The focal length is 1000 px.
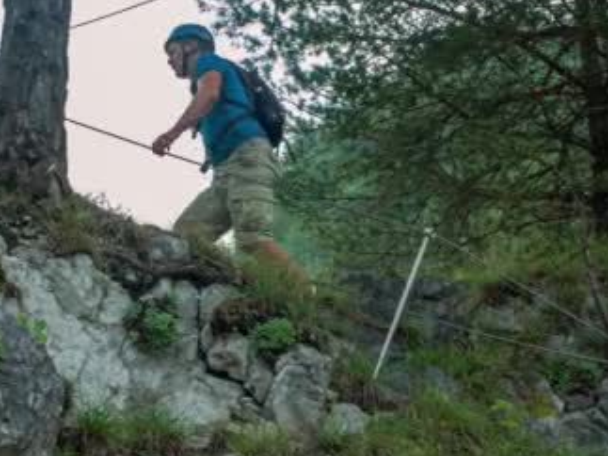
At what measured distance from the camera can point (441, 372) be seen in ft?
24.5

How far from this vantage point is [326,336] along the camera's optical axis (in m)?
7.16

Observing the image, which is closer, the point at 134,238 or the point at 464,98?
the point at 134,238

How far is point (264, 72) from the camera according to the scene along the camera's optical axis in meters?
9.47

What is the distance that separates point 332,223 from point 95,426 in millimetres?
4866

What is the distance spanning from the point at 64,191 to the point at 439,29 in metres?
3.65

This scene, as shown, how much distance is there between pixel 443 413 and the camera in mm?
6653

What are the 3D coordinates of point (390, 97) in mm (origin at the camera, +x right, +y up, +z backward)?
(788, 1194, -9159)

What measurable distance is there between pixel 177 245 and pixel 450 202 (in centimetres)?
344

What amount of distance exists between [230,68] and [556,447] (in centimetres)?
369

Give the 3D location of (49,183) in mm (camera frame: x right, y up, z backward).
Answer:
(-1895, 330, -7352)

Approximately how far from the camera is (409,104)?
9174 millimetres

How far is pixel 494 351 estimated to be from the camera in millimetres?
7876

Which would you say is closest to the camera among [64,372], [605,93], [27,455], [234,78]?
[27,455]

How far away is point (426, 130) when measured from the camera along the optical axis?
919 cm

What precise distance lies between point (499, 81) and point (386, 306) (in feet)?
8.41

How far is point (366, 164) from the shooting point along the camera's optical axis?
9556mm

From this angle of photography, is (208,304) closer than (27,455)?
No

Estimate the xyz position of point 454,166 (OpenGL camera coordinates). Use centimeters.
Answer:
(145, 59, -971)

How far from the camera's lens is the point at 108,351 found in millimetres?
6471

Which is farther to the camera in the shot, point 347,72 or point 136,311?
point 347,72

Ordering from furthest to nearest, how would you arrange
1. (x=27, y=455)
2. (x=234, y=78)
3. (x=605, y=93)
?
(x=605, y=93) → (x=234, y=78) → (x=27, y=455)

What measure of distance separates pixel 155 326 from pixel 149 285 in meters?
0.45
